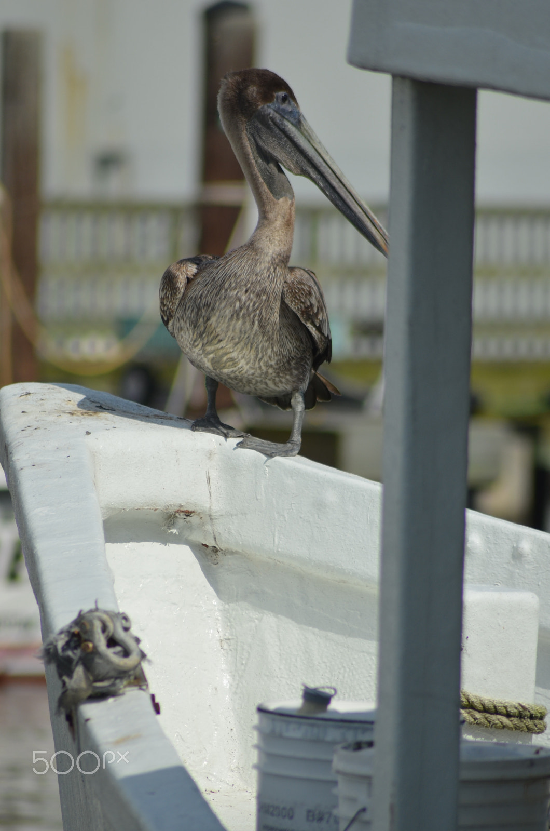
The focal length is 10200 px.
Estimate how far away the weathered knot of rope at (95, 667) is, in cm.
1474.1
